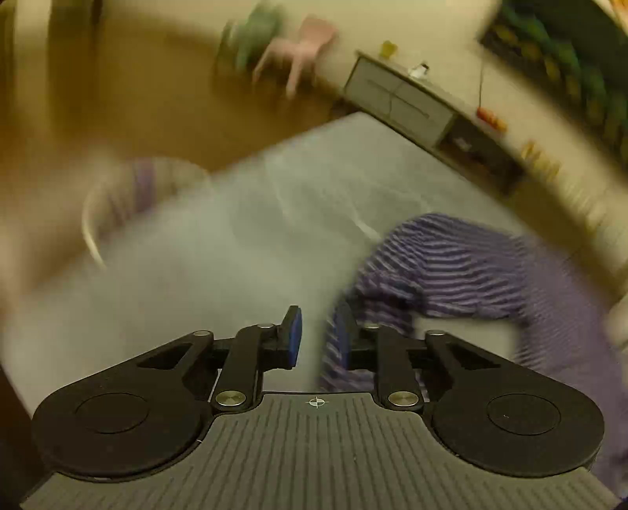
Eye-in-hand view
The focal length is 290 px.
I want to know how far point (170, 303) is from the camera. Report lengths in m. The depth is 0.214 m.
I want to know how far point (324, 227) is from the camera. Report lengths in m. The depth is 0.336 m.
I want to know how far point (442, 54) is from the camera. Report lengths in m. The depth is 1.408 m.
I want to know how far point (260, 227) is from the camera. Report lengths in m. The depth is 0.302 m.
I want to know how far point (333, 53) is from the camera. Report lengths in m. The depth is 1.750 m.
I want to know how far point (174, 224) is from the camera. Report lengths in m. The depth is 0.264 m.
